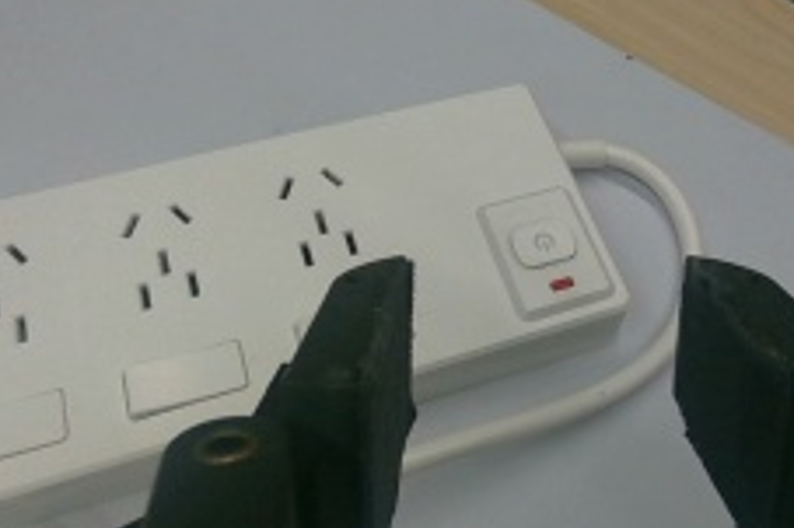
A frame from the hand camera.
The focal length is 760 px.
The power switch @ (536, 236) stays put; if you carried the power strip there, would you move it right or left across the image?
right

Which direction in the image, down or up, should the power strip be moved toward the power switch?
up

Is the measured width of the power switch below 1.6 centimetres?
No.

